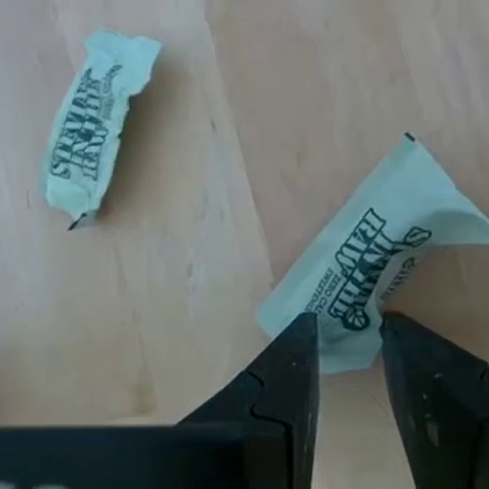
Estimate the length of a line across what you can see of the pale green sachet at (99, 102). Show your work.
Physical size ≈ 5.2 cm
Opposite edges: (59, 208), (125, 37)
Size in the image = √((125 - 59)² + (208 - 37)²) = 183 px
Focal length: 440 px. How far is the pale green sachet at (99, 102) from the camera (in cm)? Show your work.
Depth = focal length × physical size / size in the image = 440 × 5.2 / 183 = 12.5 cm
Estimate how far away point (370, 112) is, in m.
0.11
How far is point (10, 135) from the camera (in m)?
0.14
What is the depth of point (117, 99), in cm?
11.9
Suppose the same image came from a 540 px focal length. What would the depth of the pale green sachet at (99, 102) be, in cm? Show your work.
Depth = focal length × physical size / size in the image = 540 × 5.2 / 183 = 15.3 cm
